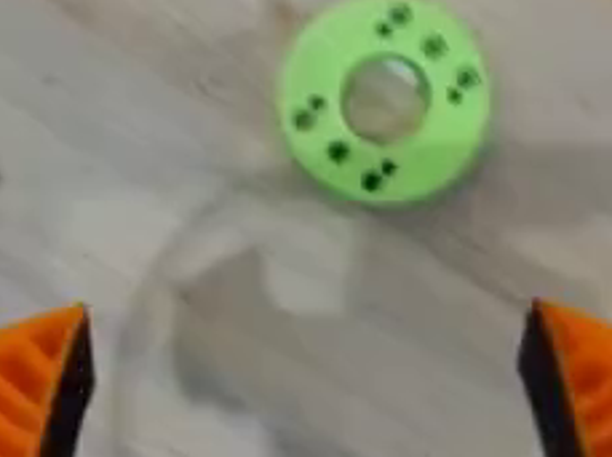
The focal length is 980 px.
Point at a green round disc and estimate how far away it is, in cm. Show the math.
Position in the image: (386, 28)
Endpoints: (281, 98), (490, 98)
Span in the image = 490 - 281 = 209 px
True span ≈ 8.6 cm
Distance = focal length × true span / span in the image = 980 × 8.6 / 209 = 40.3 cm
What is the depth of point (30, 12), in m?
0.422
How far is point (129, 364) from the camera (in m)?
0.439
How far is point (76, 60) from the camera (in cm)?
42.5
